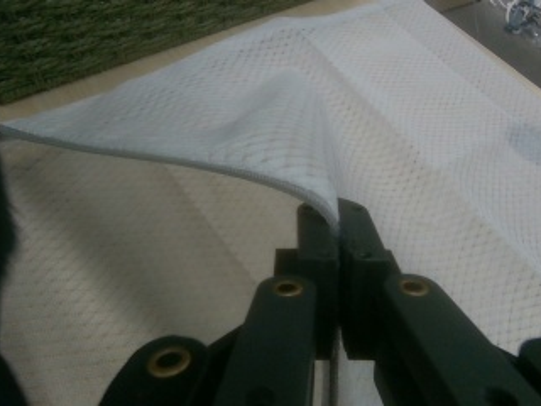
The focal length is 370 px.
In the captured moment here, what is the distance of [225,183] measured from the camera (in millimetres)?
238

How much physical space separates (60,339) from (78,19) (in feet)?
0.642

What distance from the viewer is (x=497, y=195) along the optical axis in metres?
0.264

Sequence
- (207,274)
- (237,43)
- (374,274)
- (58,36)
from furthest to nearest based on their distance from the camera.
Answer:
(237,43) → (58,36) → (207,274) → (374,274)

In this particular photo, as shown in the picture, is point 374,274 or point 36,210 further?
point 36,210

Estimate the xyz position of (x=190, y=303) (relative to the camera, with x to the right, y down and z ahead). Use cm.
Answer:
(-4.2, 5.3, 19.7)

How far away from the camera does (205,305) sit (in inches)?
7.79

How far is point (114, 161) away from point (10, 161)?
0.186ft

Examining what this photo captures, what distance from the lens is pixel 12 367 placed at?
173 mm

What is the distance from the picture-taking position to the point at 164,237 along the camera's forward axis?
21.5 cm

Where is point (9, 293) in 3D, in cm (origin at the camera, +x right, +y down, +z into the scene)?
(-12.9, 4.5, 19.0)

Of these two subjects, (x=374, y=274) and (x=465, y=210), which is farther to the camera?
(x=465, y=210)

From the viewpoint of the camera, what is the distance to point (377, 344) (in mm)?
75

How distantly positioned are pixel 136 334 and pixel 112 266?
0.129 ft

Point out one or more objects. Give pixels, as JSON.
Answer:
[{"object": "mesh bag", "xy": [443, 127]}]

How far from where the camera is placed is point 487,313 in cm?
21.5

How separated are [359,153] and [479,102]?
144 mm

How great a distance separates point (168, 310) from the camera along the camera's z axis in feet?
0.637
